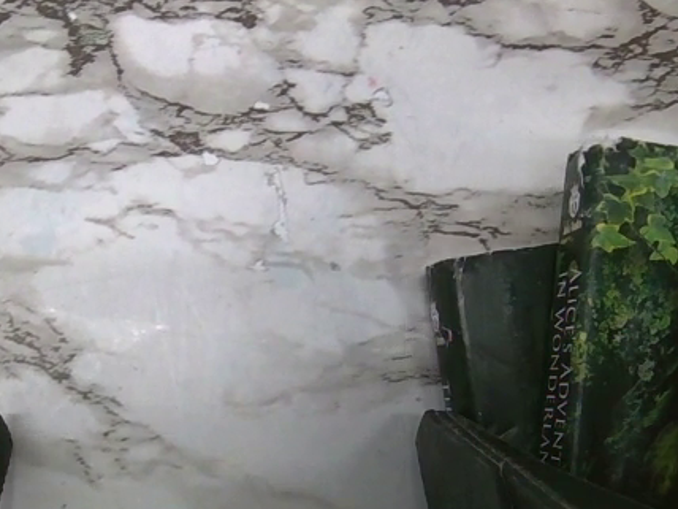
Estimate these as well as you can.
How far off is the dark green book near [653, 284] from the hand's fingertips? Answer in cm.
It measures 9.1 cm.

